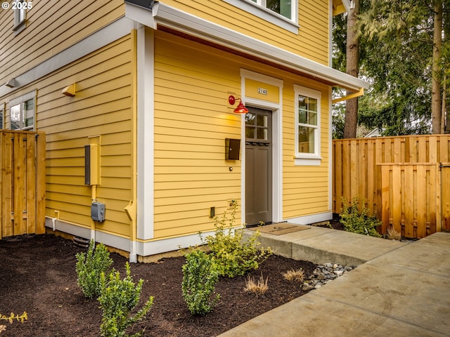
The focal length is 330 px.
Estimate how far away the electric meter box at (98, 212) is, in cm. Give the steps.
Edge pixels: (98, 201), (98, 222)
Physical size: about 31.7 cm
Size in pixels = 222 - 201 = 21 px
Distance = focal length * physical size / size in pixels = 330 * 31.7 / 21 = 498.1 cm
